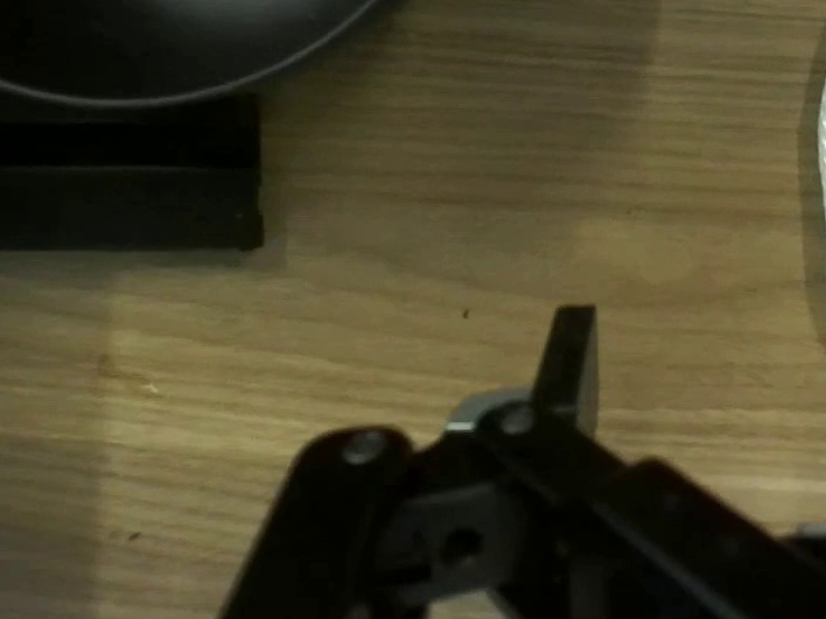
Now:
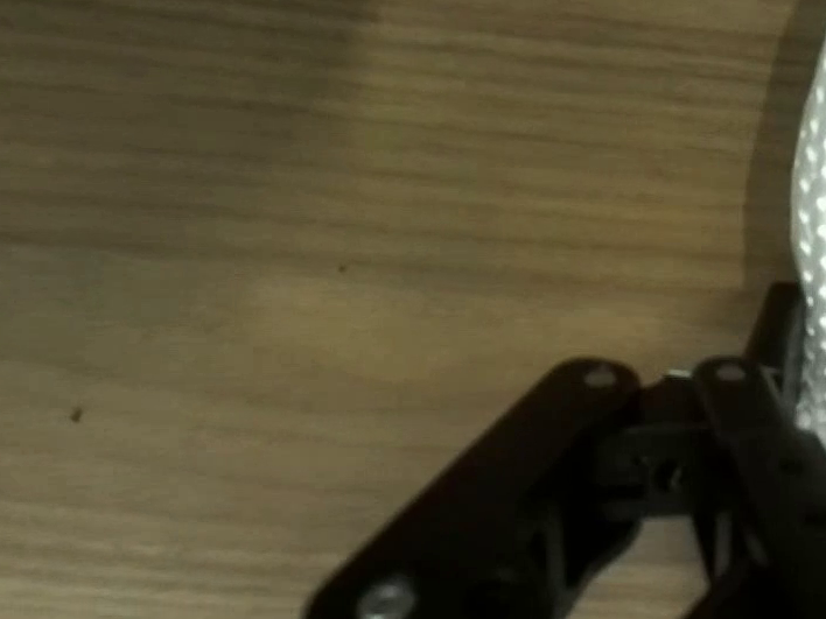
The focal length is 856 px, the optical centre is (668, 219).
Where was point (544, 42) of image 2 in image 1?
[744, 71]
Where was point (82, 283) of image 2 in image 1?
[476, 228]
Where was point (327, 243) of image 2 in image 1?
[619, 196]
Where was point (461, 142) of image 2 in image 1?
[697, 131]
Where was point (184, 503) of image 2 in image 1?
[524, 371]
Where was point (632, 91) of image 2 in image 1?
[794, 96]
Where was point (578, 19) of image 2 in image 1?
[763, 57]
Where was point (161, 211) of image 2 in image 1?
[526, 181]
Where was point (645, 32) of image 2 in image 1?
[801, 62]
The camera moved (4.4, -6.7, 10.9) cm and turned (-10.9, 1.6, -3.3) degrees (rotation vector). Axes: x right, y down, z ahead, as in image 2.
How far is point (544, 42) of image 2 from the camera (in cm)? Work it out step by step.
Match in image 1: (744, 71)
Lens distortion: small
Corrected for the turn = (744, 71) rotated by (10.9, -1.6, 3.3) degrees = (737, -100)
Disparity in x = 737 - 544 = 193 px
Pixels from centre = 737 - 668 = 69 px
Depth = (focal length · move right - pixels from centre · move ahead) / disparity = (856 · 4.4 - 69 · 10.9) / 193 = (3766.4 - 752.1) / 193 = 3014.3 / 193 = 15.6 cm
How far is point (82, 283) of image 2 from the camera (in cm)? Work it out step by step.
Match in image 1: (476, 228)
Lens distortion: small
Corrected for the turn = (476, 228) rotated by (10.9, -1.6, 3.3) degrees = (452, 51)
Disparity in x = 452 - 82 = 370 px
Pixels from centre = 452 - 668 = -216 px
Depth = (focal length · move right - pixels from centre · move ahead) / disparity = (856 · 4.4 - (-216) · 10.9) / 370 = (3766.4 - (-2354.4)) / 370 = 6120.8 / 370 = 16.5 cm
